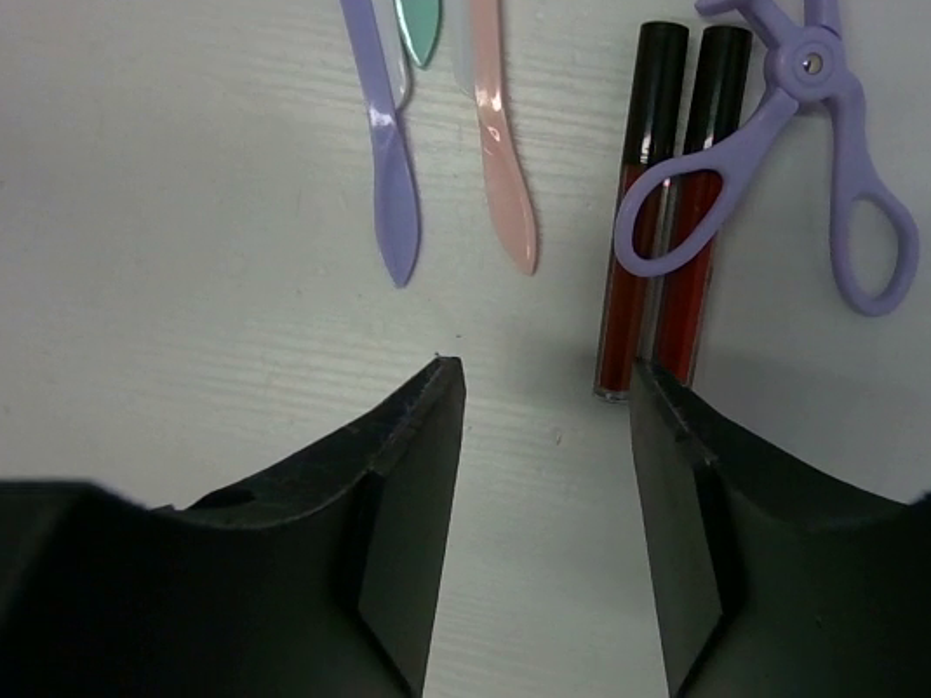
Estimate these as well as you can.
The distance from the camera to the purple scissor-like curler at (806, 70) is 171mm.
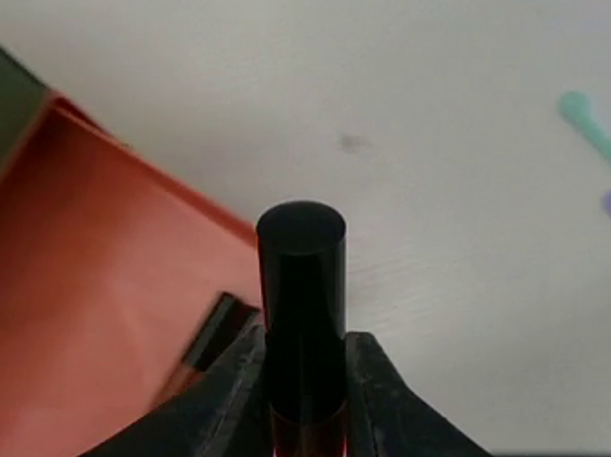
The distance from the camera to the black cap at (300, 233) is 114mm.
